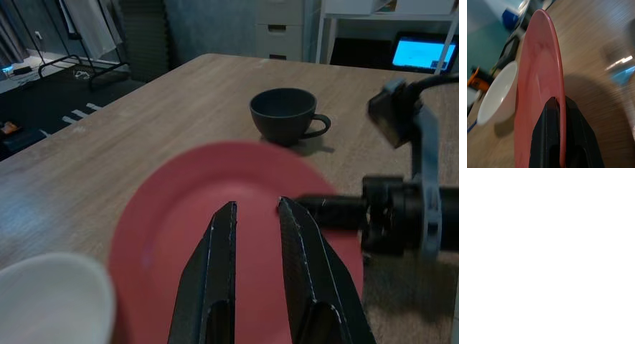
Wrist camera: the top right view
| depth reading for the spot at (614, 106) (centimetres) | 14.5 |
| more distant of the spot at (610, 111) / the spot at (573, 26) | spot at (573, 26) |
| the spot at (601, 29) distance to camera (centimetres) | 23.7 |
| the spot at (534, 57) distance to camera (centimetres) | 18.5 |
| 3D distance between the spot at (601, 29) and the spot at (496, 84) (centimetres) | 29.3 |
| point-to-point distance the spot at (534, 57)–the spot at (578, 80) (centimetres) | 7.2 |
| the spot at (496, 84)/the spot at (578, 80) closer to camera | spot at (578, 80) |
